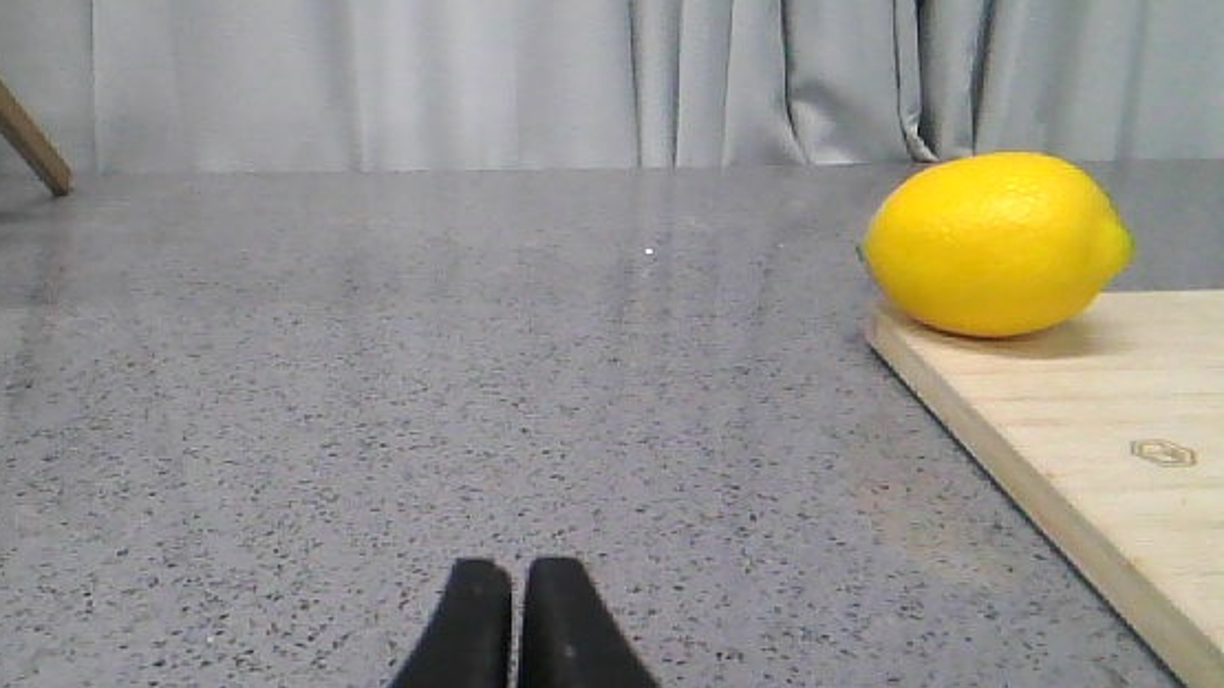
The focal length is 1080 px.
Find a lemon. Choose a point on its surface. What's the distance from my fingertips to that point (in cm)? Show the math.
Where the fingertips would meet: at (515, 635), depth ~ 11.6 cm
Lemon: at (991, 243), depth ~ 37.6 cm
Ahead = object depth - fingertip depth = 37.6 - 11.6 = 26.0 cm
Right of the fingertips ~ 16.3 cm
Down from the fingertips ~ -6.1 cm
Total distance = sqrt(ahead**2 + right**2 + down**2) = sqrt(26.0**2 + 16.3**2 + (-6.1)**2) = 31.3 cm
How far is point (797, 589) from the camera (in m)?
0.290
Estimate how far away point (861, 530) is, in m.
0.317
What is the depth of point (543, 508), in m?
0.332
